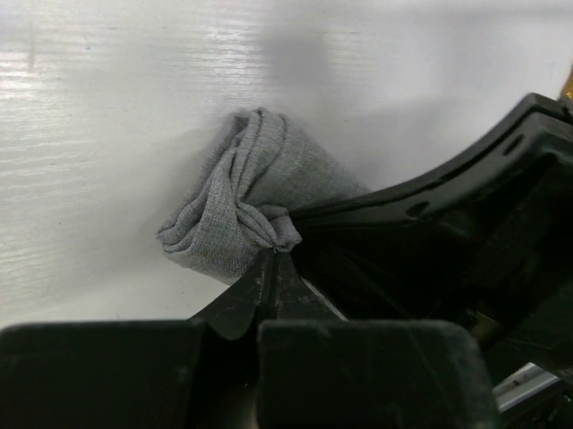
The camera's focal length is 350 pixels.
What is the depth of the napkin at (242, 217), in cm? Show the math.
Real size ≈ 7.9 cm
Endpoints: (194, 270), (313, 141)
Size in the image = √((313 − 194)² + (270 − 141)²) = 176 px
Distance = focal length × real size ÷ size in the image = 350 × 7.9 ÷ 176 = 15.7 cm
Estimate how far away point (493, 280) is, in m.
0.10
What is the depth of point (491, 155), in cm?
10.3
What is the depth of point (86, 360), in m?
0.03
